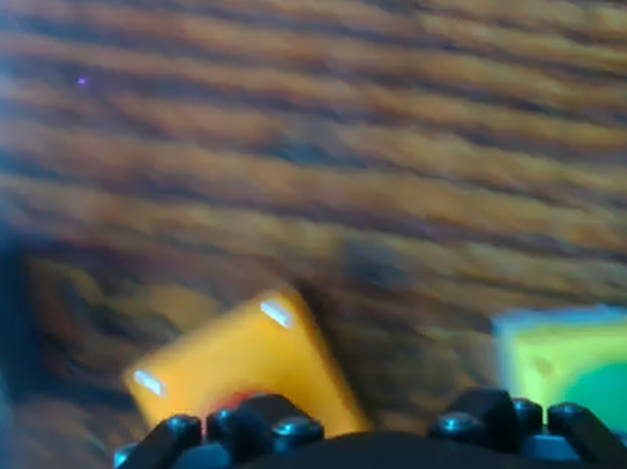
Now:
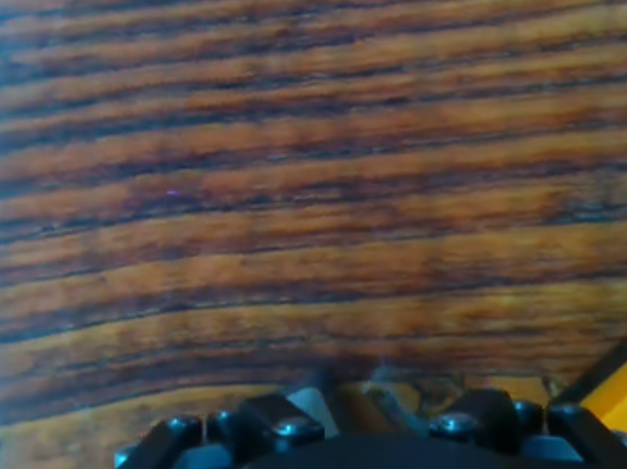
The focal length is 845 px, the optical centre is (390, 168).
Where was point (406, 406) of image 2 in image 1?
[85, 294]
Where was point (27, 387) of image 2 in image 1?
out of view
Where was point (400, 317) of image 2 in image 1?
[96, 209]
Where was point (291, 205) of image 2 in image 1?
[14, 79]
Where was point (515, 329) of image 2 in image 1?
[199, 244]
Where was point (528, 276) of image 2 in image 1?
[223, 198]
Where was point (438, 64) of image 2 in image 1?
out of view
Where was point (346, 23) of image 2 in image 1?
out of view
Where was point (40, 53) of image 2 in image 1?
out of view
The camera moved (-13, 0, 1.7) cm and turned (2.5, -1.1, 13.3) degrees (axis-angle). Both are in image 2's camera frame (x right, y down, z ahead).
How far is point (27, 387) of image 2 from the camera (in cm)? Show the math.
Same point in image 1: out of view, so can't triangulate
Depth ~ 39.4 cm
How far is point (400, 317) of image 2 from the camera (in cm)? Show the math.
Same point in image 1: (96, 209)
Lens distortion: small
Without the rotation = (96, 209) rotated by (-2.5, 1.1, -13.3) degrees = (134, 310)
Parallax in x = 134 - 400 = -266 px
Pixels from centre = 134 - 390 = -256 px
Depth = (focal length * move right - pixels from centre * move ahead) / parallax = (845 * (-13) - (-256) * 1.7) / (-266) = (-10985 - (-435.2)) / (-266) = -10549.8 / (-266) = 39.7 cm
